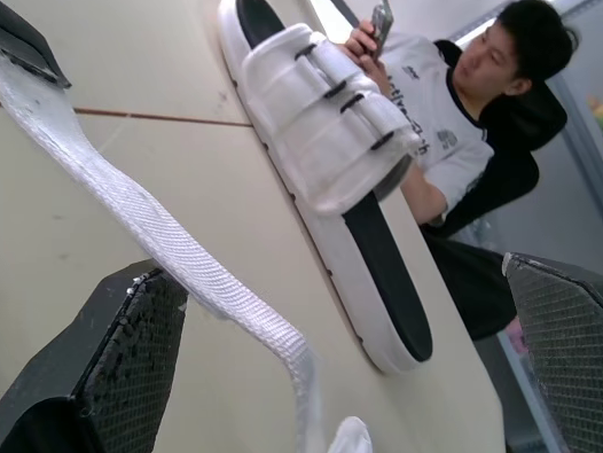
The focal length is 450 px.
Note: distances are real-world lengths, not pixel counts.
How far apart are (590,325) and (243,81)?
231 millimetres

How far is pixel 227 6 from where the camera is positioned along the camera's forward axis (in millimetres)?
277

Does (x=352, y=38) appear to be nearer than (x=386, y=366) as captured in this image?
No

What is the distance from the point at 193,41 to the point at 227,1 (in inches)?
2.03

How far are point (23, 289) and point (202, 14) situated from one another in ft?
0.681

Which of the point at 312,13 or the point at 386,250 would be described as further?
the point at 312,13

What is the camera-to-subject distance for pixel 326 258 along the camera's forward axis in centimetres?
26.7

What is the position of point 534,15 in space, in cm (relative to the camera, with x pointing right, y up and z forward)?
(48.5, 43.9, 92.4)

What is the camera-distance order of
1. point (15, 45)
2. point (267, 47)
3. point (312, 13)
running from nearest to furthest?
point (15, 45) → point (267, 47) → point (312, 13)

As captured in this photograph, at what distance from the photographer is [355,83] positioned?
26.9cm

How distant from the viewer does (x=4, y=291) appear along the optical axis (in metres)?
0.112

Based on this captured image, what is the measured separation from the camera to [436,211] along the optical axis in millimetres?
978

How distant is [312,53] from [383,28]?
28.97 inches

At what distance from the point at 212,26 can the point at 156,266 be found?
0.230 meters

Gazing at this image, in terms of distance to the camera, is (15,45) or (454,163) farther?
(454,163)

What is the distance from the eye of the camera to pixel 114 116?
0.172 metres

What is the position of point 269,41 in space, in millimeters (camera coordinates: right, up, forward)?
(-18, 105, 258)

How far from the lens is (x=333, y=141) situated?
26.5cm

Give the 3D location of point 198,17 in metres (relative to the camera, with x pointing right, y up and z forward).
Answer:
(-0.060, 0.121, 0.264)

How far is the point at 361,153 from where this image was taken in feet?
0.871

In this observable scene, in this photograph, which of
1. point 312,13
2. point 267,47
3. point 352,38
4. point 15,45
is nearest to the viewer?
point 15,45

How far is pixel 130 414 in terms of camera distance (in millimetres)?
69

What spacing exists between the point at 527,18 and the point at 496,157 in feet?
1.031
